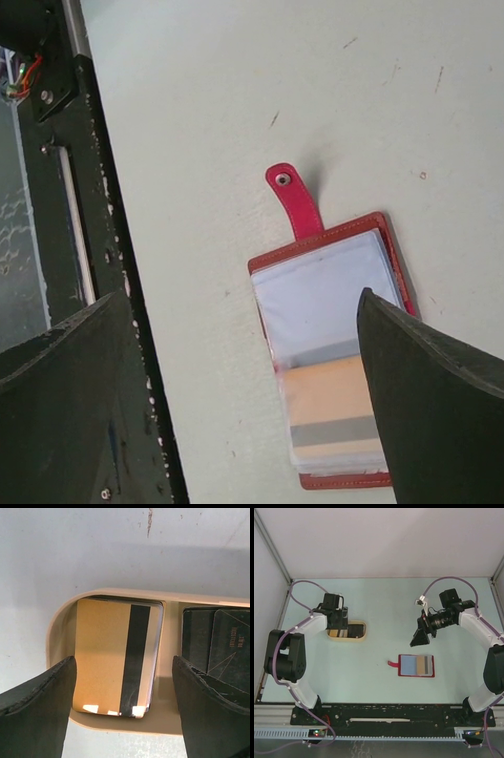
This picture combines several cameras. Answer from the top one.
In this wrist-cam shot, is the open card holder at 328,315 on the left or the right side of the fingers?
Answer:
Right for the open card holder at 328,315.
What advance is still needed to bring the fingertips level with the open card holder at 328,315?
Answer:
7.0 centimetres along the approach axis.
